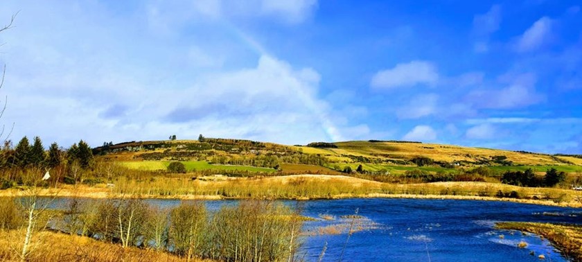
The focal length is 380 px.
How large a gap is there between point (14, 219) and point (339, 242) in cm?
2886

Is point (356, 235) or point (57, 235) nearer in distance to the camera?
point (57, 235)

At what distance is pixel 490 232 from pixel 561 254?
46.3 ft

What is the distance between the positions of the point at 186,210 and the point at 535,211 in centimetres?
6621

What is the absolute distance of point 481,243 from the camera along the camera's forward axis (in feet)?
131

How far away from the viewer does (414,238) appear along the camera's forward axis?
42656mm

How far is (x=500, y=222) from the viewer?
5494 cm

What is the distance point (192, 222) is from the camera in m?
31.3

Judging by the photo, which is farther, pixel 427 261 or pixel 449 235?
pixel 449 235

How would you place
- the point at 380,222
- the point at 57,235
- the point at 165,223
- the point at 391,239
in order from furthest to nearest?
the point at 380,222, the point at 391,239, the point at 165,223, the point at 57,235

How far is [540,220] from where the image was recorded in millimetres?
57188

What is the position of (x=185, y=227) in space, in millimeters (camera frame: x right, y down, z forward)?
(-8641, 7904, 31359)

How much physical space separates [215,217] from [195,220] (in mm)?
1665

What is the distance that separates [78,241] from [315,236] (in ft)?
79.1

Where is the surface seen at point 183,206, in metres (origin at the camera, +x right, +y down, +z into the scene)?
(-9.14, 6.38, 32.53)

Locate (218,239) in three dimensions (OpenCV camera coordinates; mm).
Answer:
(-5968, 8938, 31609)

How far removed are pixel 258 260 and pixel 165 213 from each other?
10625 millimetres

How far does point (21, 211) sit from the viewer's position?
2492cm

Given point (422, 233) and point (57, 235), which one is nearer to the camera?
point (57, 235)

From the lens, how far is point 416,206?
79438mm

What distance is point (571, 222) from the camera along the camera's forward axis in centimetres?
5353

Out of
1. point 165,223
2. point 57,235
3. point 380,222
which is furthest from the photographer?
point 380,222

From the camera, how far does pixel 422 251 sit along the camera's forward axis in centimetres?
3581
